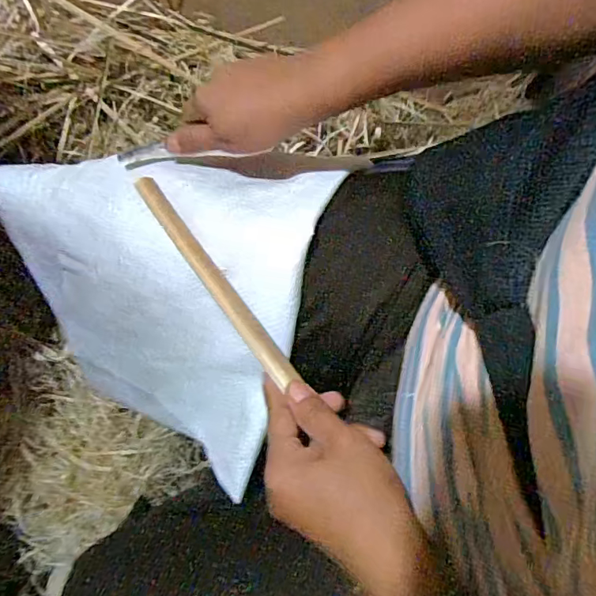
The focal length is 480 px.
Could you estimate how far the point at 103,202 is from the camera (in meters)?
0.405

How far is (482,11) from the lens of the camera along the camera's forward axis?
0.294 metres

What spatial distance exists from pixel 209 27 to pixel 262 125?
0.397m

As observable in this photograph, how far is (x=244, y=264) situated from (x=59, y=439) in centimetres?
37.1

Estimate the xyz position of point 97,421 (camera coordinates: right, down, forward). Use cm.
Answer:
(-24.8, 15.3, 59.7)

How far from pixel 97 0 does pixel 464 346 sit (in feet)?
1.955

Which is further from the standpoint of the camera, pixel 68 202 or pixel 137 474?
pixel 137 474

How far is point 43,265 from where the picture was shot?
47.0cm

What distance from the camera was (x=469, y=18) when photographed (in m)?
0.298

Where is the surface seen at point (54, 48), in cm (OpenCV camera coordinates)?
(-28.1, -28.7, 55.7)

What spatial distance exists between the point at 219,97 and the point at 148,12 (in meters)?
0.332

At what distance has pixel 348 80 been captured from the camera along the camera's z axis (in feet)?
1.101

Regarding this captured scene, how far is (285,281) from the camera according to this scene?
1.196 feet

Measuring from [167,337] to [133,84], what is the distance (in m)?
0.360

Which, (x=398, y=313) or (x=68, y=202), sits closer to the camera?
(x=398, y=313)

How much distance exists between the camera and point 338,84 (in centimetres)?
33.9

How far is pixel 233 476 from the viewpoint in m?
0.413

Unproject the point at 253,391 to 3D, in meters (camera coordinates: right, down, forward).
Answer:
(-0.037, 0.078, 0.404)

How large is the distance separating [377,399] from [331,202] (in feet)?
0.488

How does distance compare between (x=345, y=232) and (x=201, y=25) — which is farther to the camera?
(x=201, y=25)

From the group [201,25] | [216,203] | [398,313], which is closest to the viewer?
[398,313]

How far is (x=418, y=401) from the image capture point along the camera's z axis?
299 millimetres

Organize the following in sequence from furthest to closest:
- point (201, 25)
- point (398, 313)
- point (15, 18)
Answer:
point (201, 25) → point (15, 18) → point (398, 313)
